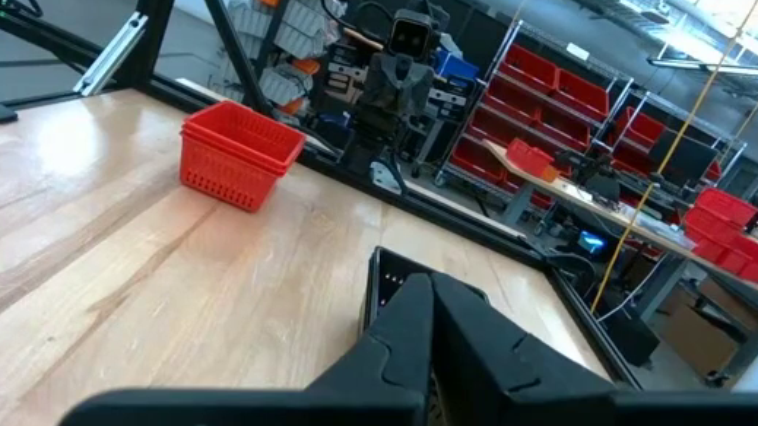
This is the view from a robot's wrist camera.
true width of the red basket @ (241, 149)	0.103m.
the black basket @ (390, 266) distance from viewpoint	0.416m.
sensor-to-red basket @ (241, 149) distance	0.471m.
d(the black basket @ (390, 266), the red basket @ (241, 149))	0.192m.
